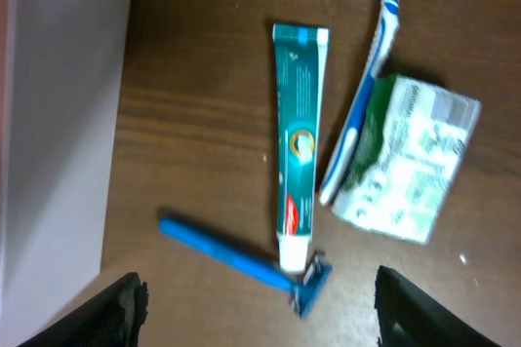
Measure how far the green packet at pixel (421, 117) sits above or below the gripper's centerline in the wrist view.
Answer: 1.2 inches up
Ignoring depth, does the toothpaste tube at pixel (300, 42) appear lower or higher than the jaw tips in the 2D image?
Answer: higher
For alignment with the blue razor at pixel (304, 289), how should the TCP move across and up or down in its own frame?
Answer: 1.5 inches to the right, 3.3 inches down
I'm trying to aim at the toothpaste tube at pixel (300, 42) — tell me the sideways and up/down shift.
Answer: 1.2 inches to the right, 2.5 inches up
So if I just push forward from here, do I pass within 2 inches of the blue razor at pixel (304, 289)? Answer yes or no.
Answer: no
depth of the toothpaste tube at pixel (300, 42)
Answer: 7.3 inches
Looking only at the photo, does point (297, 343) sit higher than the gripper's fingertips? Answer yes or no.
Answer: no
